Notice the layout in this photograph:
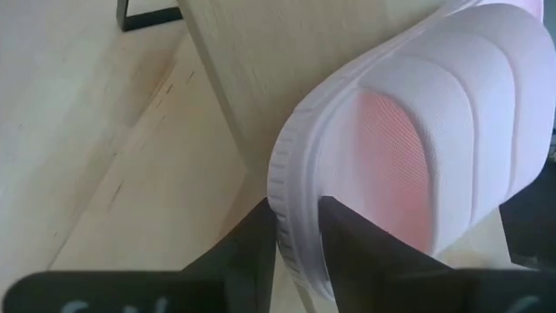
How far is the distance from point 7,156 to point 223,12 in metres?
0.185

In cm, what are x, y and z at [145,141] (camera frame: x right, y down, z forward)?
(-10.9, -1.2, 23.9)

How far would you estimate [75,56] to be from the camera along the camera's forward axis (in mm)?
215

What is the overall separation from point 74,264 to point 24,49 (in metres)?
0.158

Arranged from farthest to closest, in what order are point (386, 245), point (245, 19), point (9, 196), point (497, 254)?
point (497, 254) → point (9, 196) → point (245, 19) → point (386, 245)

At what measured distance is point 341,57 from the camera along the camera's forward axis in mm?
161

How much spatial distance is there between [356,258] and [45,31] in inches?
10.15

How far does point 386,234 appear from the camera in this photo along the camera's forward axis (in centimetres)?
7.6

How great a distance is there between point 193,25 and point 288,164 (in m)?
0.074

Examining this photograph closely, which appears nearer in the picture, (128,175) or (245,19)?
(245,19)

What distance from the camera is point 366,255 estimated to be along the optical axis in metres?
0.067

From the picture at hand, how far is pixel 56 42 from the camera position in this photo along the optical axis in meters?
0.210

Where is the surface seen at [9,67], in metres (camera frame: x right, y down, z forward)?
(-0.184, -0.061, 0.196)

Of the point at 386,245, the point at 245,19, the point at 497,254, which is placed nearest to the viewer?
the point at 386,245

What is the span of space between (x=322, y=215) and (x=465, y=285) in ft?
0.201

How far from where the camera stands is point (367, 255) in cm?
6.6

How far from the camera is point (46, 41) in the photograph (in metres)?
0.206

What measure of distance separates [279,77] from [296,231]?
0.077 metres

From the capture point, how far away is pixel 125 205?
0.230 meters

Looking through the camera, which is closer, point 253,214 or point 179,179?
point 253,214

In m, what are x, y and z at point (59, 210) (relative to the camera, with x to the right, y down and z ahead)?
(-0.159, 0.039, 0.208)

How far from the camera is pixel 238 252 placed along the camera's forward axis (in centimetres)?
6.5

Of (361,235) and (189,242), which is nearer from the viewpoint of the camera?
(361,235)
